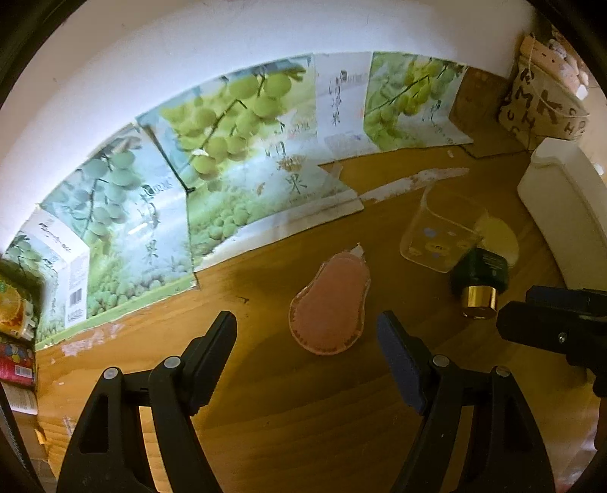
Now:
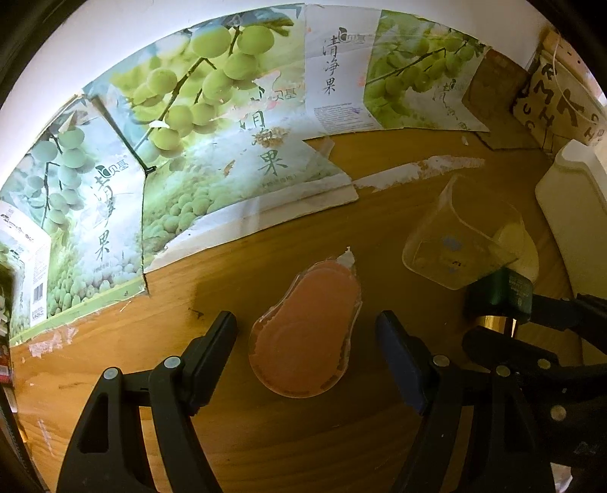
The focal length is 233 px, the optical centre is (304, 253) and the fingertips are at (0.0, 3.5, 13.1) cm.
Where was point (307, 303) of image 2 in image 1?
[330, 281]
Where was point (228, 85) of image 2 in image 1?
[256, 121]
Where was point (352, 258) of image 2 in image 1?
[361, 250]
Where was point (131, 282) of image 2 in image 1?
[182, 280]
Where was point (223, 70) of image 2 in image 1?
[252, 109]
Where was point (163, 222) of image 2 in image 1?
[209, 231]
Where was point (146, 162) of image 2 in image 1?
[187, 183]
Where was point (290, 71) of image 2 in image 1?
[304, 108]
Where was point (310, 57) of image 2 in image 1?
[319, 96]
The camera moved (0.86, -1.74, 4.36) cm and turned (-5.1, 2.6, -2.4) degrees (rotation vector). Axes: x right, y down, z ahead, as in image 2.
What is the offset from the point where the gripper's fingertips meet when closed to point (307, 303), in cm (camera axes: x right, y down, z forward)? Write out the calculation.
Match in image 1: (330, 281)
Lens distortion: small
With the camera's turn undone = (330, 281) rotated by (5.1, -2.6, 2.4) degrees = (318, 261)
Disparity in y = 261 - 303 = -42 px
Pixels from centre = 261 - 253 = 8 px
Depth = (focal length * move down - pixels from centre * move ahead) / disparity = (233 * (-1.74) - 8 * 4.36) / (-42) = (-405.42 - 34.88) / (-42) = -440.3 / (-42) = 10.5 cm
Right of the camera = (x - centre x) * depth / focal length = (307 - 304) * 10.5 / 233 = 0.1 cm
Down from the camera = (y - centre y) * depth / focal length = (303 - 253) * 10.5 / 233 = 2.3 cm
From the fingertips = (right, down, depth) - fingertips = (0.1, 2.3, 10.5) - (0.0, 3.5, 13.1) = (0.1, -1.2, -2.6) cm
If I closed now, would that point be between the fingertips? no
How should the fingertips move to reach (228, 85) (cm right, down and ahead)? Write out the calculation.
Match in image 1: (256, 121)
Lens distortion: too large to triangulate
Estimated depth ~ 13.0 cm
Right of the camera ~ -5.5 cm
Down from the camera ~ -12.2 cm
From the fingertips = (right, down, depth) - fingertips = (-5.5, -12.2, 13.0) - (0.0, 3.5, 13.1) = (-5.5, -15.7, -0.1) cm
If I closed now, would that point be between the fingertips? no
